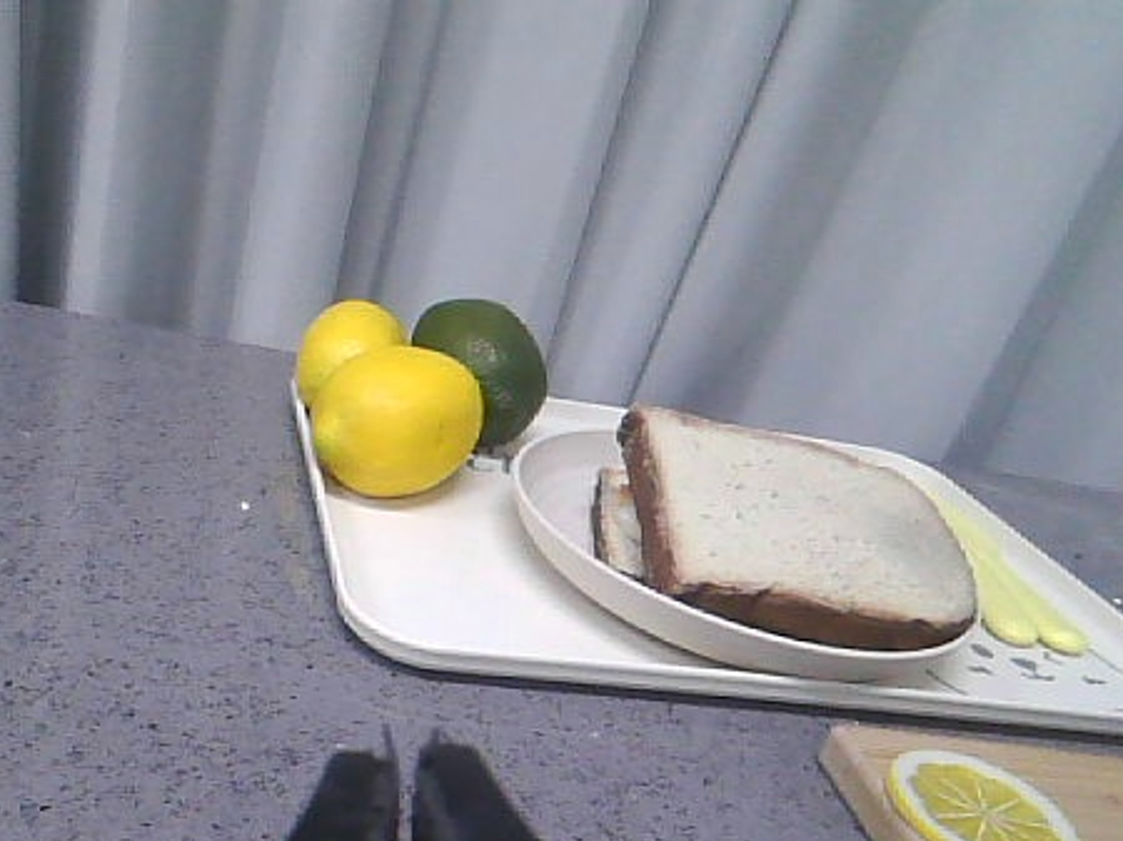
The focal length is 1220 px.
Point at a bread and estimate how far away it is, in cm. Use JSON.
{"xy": [794, 537], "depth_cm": 47.7}
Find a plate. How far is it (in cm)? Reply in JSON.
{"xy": [552, 472], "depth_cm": 58.1}
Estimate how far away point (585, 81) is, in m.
0.631
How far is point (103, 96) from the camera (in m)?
0.612
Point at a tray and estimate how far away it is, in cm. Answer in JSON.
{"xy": [445, 587], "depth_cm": 47.3}
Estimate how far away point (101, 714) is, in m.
0.362
